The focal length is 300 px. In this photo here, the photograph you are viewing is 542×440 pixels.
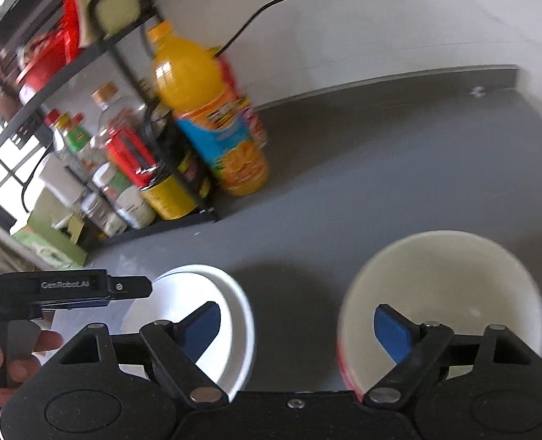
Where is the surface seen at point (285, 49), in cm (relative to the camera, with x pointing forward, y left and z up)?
(45.9, -1.8, 29.3)

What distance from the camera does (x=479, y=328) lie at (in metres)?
0.232

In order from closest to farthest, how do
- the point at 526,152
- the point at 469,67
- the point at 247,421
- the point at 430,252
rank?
the point at 247,421, the point at 430,252, the point at 526,152, the point at 469,67

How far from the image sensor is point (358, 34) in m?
0.426

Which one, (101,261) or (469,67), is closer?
(469,67)

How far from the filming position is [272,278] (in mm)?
391

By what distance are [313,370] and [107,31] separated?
1.539 feet

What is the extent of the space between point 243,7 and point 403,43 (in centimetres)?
27.5

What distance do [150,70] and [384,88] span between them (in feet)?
1.409

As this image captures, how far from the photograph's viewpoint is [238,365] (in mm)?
279

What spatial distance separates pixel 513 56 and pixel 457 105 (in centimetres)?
18.7

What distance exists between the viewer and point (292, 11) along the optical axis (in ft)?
1.317

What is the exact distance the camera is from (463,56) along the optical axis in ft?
1.366

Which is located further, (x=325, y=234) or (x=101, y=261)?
(x=101, y=261)

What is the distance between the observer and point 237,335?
0.295m

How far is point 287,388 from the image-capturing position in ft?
0.997

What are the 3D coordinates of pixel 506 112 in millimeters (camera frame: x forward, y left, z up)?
(403, -421, 207)

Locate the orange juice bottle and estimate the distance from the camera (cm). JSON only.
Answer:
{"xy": [210, 116], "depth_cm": 37.3}
